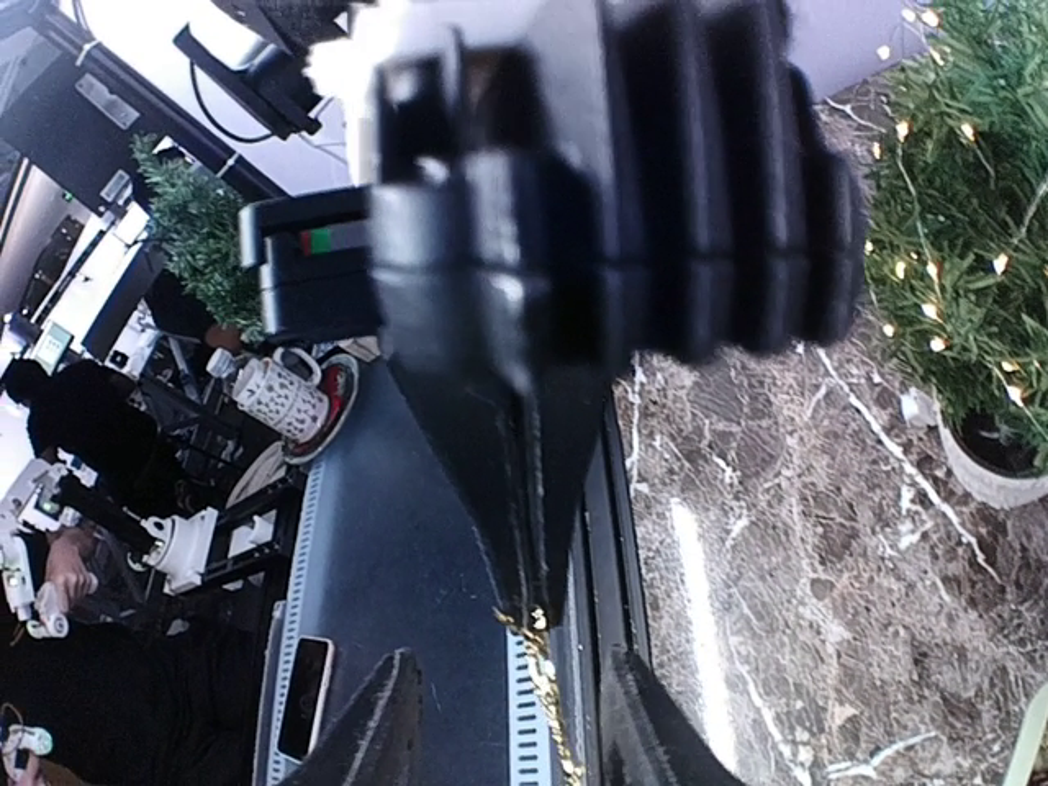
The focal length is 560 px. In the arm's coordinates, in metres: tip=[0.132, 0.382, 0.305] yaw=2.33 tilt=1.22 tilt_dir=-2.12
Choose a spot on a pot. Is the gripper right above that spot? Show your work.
Pot: pixel (991, 482)
Spot straight below the gripper: (792, 722)
Error right in the picture ≈ 0.153 m
Error up in the picture ≈ 0.086 m
Picture right, in the arm's axes = (cos(yaw), sin(yaw)) = (cos(2.33), sin(2.33)) = (-0.688, 0.725)
Picture up, in the arm's axes = (-sin(yaw), cos(yaw)) = (-0.725, -0.688)
Move = error right · picture right + error up · picture up = 0.153 · (-0.688, 0.725) + 0.086 · (-0.725, -0.688) = (-0.168, 0.052) m
Goal = tip + move = (0.132, 0.382) + (-0.168, 0.052) = (-0.036, 0.434) m
Distance to move = √((-0.168)² + 0.052²) = 0.176 m
Lined up (within 0.02 m)? 0.176 ≥ 0.02, so no
